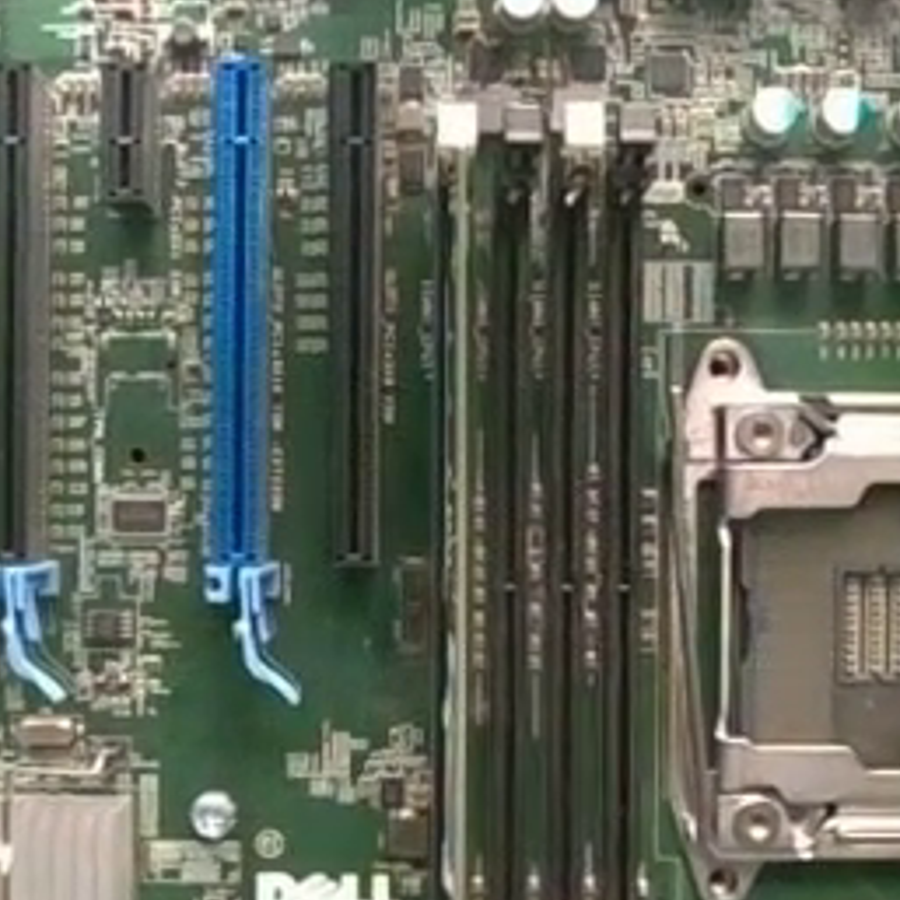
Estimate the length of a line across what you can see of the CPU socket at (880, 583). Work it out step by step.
Physical size ≈ 8.4 cm
Endpoints: (880, 397), (880, 859)
Apparent size = 859 - 397 = 462 px
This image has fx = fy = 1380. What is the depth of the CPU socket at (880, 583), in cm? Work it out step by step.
Depth = focal length * physical size / apparent size = 1380 * 8.4 / 462 = 25.1 cm
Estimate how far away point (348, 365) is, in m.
0.252
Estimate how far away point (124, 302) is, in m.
0.258
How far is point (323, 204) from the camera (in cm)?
25.8
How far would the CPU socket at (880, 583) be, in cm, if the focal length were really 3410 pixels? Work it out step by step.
Depth = focal length * physical size / apparent size = 3410 * 8.4 / 462 = 62.0 cm
